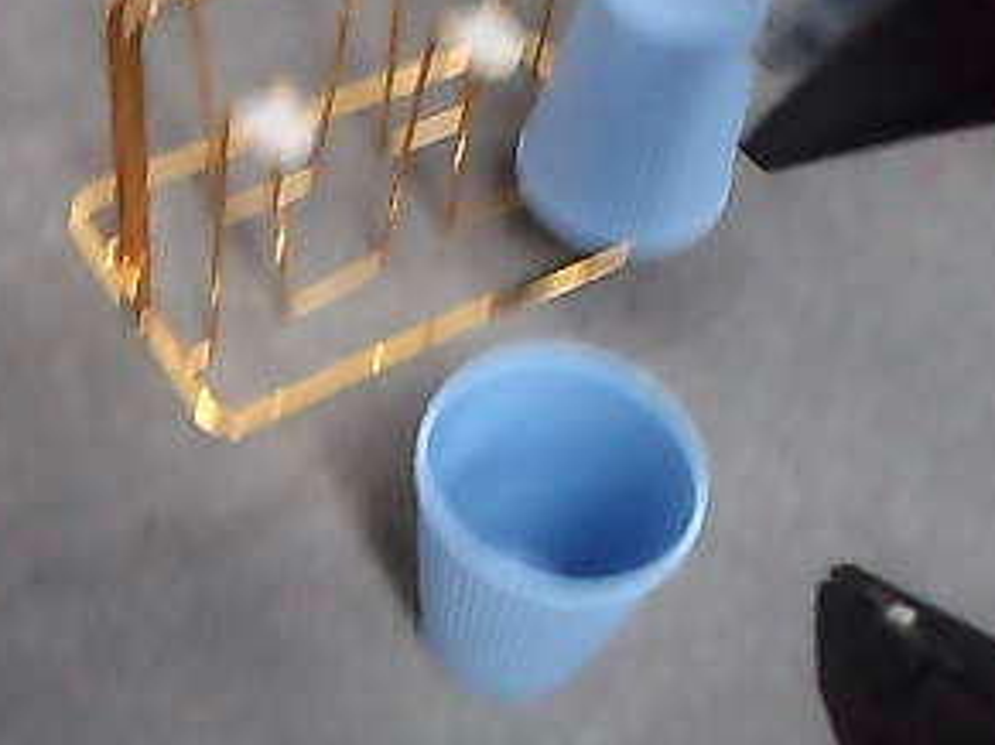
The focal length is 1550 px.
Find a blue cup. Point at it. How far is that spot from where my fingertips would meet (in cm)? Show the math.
Where the fingertips would meet: at (305, 626), depth ≈ 13.3 cm
Blue cup: at (559, 463), depth ≈ 50.0 cm
Forward = object depth − fingertip depth = 50.0 − 13.3 = 36.7 cm
Right of the fingertips ≈ 8.2 cm
Down from the fingertips ≈ 2.2 cm
Straight-line distance = √(forward² + right² + down²) = √(36.7² + 8.2² + 2.2²) = 37.7 cm
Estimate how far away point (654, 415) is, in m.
0.467
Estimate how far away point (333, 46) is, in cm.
69.9
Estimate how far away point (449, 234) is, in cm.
63.7
